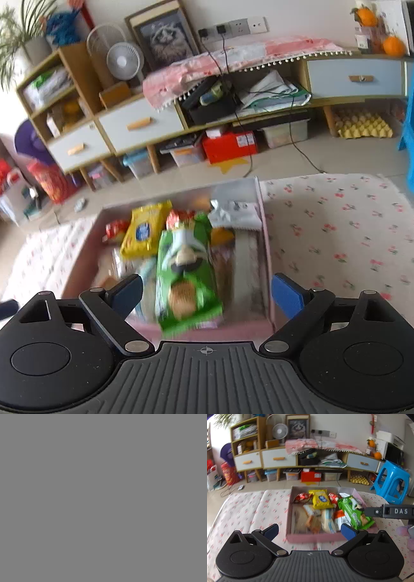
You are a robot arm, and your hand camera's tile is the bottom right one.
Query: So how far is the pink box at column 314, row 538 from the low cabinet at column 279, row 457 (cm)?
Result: 91.7 centimeters
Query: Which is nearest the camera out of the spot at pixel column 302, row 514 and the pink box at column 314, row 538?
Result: the pink box at column 314, row 538
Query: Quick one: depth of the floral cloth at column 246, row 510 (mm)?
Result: 298 millimeters
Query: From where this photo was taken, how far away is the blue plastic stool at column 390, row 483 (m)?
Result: 0.671 meters
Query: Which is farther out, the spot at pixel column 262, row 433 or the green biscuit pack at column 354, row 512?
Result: the spot at pixel column 262, row 433
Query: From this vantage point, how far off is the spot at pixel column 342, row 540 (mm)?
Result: 233 millimeters
